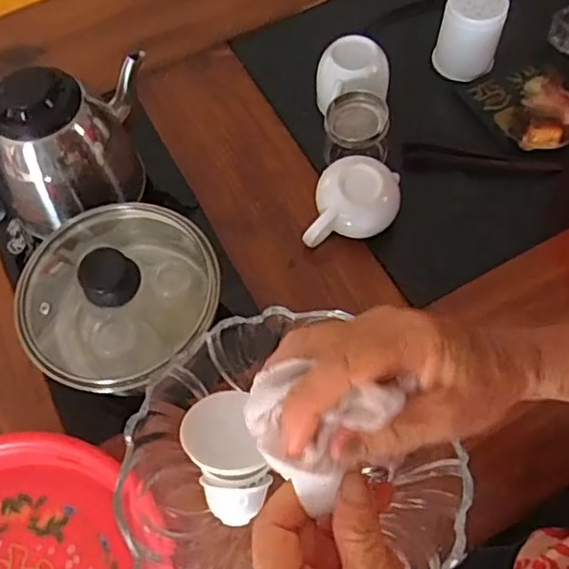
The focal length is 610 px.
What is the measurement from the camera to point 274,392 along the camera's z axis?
0.883 feet

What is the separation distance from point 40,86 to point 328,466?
1.357 feet

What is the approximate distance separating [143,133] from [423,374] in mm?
511

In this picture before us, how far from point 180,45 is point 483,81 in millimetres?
367

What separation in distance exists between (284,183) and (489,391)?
0.385 meters

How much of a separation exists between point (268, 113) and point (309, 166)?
3.19 inches

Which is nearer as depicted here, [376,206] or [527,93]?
[376,206]

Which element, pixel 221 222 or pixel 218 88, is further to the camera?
pixel 218 88

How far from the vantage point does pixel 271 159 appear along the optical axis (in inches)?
24.82

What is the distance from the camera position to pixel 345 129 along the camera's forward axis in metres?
0.619

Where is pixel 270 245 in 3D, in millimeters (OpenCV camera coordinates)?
(-14, -39, 596)

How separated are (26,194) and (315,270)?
0.276 m

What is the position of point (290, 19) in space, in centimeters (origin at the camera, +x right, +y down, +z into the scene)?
(0.8, -31.3, 72.0)

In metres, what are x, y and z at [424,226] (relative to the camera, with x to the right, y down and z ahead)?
(0.136, -0.056, 0.593)

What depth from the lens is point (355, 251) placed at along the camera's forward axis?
58.1cm

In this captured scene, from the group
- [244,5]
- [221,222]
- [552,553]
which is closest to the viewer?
[552,553]

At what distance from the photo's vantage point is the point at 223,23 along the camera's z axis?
748 millimetres

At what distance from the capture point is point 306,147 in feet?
2.107

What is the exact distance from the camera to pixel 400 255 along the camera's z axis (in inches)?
22.84

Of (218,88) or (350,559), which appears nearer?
(350,559)

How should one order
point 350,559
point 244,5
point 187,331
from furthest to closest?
point 244,5, point 187,331, point 350,559

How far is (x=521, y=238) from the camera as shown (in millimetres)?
590

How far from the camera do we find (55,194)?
21.61 inches
